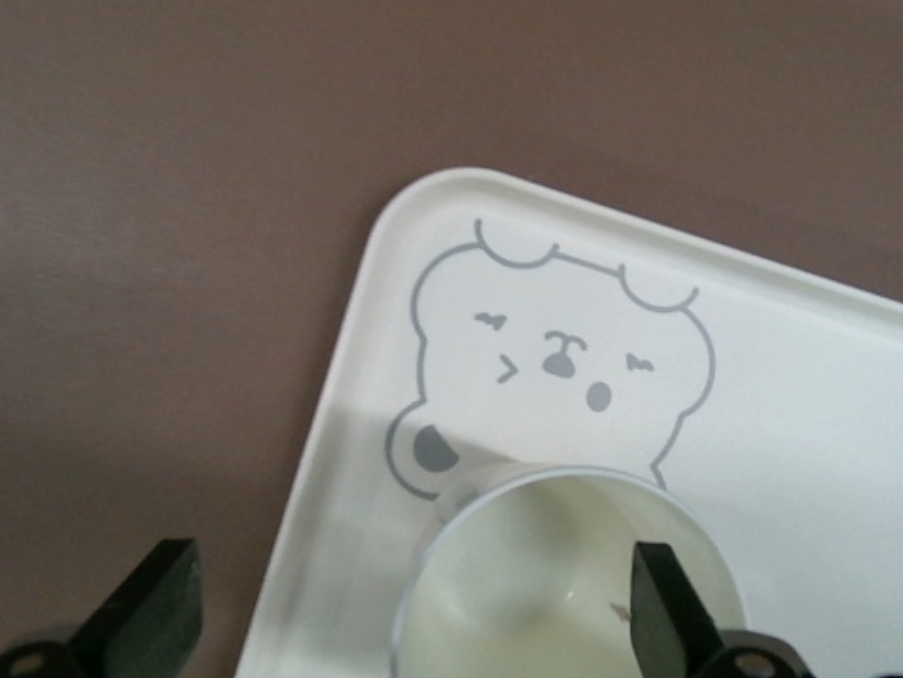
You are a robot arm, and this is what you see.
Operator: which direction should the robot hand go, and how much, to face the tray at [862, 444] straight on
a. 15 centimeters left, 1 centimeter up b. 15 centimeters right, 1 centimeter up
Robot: b
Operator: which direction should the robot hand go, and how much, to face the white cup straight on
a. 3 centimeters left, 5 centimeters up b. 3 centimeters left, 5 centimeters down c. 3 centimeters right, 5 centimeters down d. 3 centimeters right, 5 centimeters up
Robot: c
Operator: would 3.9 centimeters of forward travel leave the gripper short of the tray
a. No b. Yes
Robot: b
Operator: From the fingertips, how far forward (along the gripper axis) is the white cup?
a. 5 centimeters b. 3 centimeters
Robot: a
